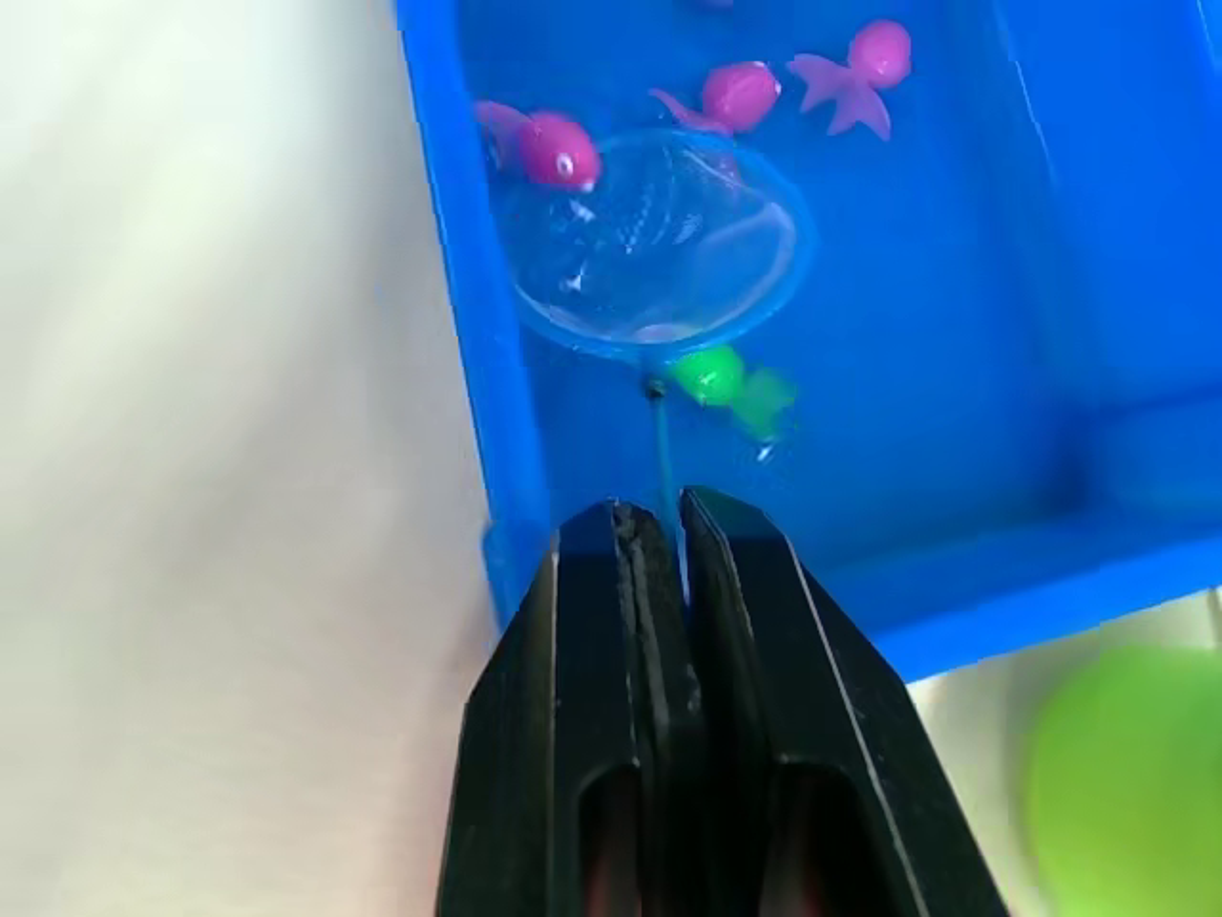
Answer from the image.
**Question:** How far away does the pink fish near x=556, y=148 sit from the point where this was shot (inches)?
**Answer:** 7.1 in

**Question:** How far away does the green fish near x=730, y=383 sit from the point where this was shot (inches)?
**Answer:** 7.1 in

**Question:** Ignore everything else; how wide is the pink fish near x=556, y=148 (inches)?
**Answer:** 0.7 in

